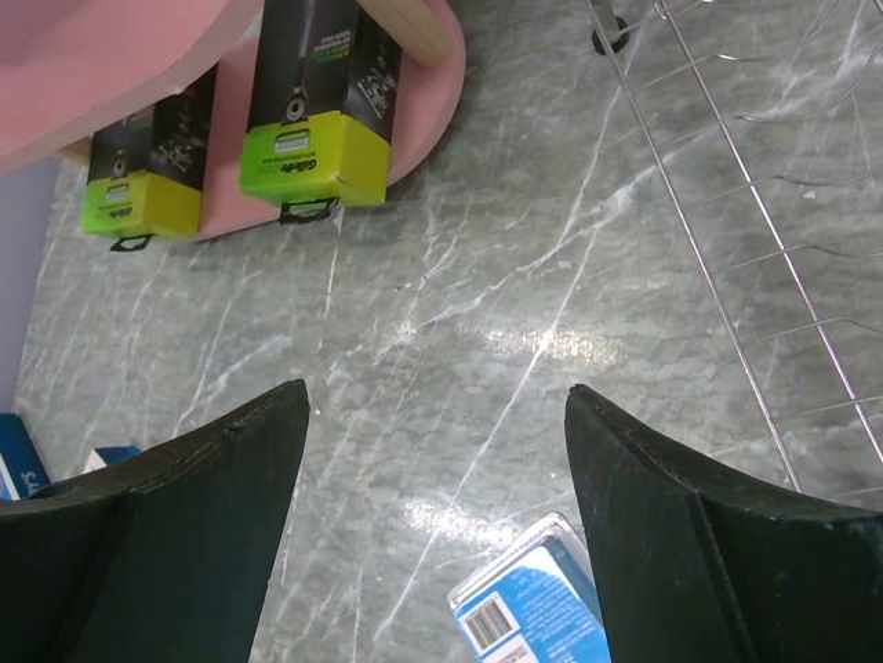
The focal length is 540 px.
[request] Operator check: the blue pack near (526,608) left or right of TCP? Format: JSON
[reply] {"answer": "right"}
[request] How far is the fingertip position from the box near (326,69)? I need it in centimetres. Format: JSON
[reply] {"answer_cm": 30.8}
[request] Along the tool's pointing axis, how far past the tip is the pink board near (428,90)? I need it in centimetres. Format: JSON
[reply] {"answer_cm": 30.5}
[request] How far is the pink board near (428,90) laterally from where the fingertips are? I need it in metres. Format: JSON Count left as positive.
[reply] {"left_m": 0.014}
